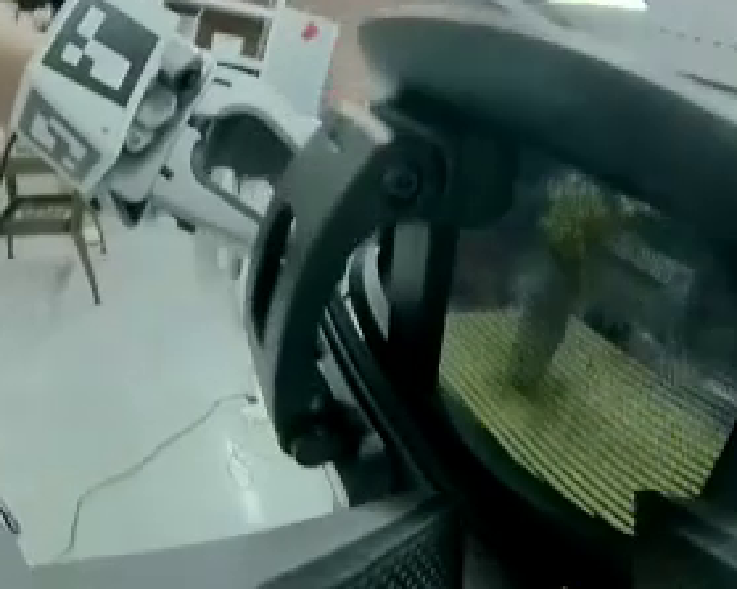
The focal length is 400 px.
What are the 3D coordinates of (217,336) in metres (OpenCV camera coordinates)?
(-0.682, 0.183, 1.922)

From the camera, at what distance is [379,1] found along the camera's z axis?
3.96 metres

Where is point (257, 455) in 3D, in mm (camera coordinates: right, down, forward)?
(-395, 526, 1383)

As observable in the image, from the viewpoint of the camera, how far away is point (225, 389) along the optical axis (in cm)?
163.5

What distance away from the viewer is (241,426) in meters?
1.49

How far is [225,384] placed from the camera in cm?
166.2

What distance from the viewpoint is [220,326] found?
6.517 feet

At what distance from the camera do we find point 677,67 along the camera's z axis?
3474mm

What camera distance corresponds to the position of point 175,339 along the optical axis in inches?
74.04

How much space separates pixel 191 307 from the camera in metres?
2.10

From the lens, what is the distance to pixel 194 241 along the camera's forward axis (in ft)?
8.95

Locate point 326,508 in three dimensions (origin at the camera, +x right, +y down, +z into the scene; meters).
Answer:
(-0.169, 0.660, 1.243)
